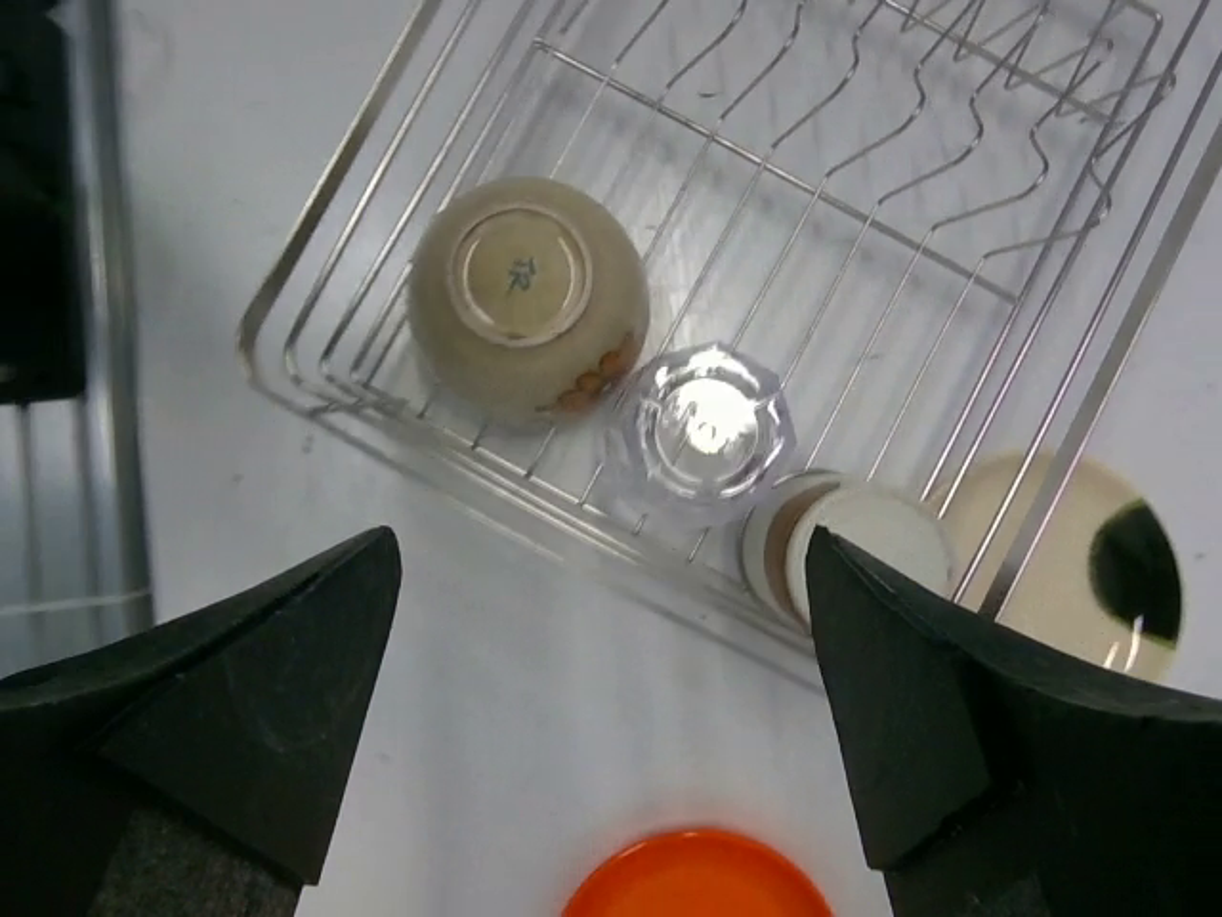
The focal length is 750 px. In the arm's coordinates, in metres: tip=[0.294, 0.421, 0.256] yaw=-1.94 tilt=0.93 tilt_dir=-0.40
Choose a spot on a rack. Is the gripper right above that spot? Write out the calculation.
Rack: at (863, 191)
Spot straight below the gripper: (598, 515)
Gap right in the image ≈ 0.140 m
Gap up in the image ≈ 0.172 m
Image right, in the arm's axes = (cos(yaw), sin(yaw)) = (cos(-1.94), sin(-1.94)) = (-0.361, -0.933)
Image up, in the arm's axes = (-sin(yaw), cos(yaw)) = (0.933, -0.361)
Move = gap right · image right + gap up · image up = 0.140 · (-0.361, -0.933) + 0.172 · (0.933, -0.361) = (0.110, -0.193) m
Target = tip + move = (0.294, 0.421) + (0.110, -0.193) = (0.404, 0.228) m
Distance to move = √(0.110² + (-0.193)²) = 0.222 m
Lined up (within 0.02 m)? 0.222 ≥ 0.02, so no
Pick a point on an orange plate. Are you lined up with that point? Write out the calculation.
Orange plate: at (707, 870)
Spot straight below the gripper: (598, 515)
Gap right in the image ≈ 0.056 m
Gap up in the image ≈ -0.179 m
Image right, in the arm's axes = (cos(yaw), sin(yaw)) = (cos(-1.94), sin(-1.94)) = (-0.361, -0.933)
Image up, in the arm's axes = (-sin(yaw), cos(yaw)) = (0.933, -0.361)
Move = gap right · image right + gap up · image up = 0.056 · (-0.361, -0.933) + (-0.179) · (0.933, -0.361) = (-0.187, 0.012) m
Target = tip + move = (0.294, 0.421) + (-0.187, 0.012) = (0.107, 0.433) m
Distance to move = √((-0.187)² + 0.012²) = 0.187 m
Lined up (within 0.02 m)? 0.187 ≥ 0.02, so no
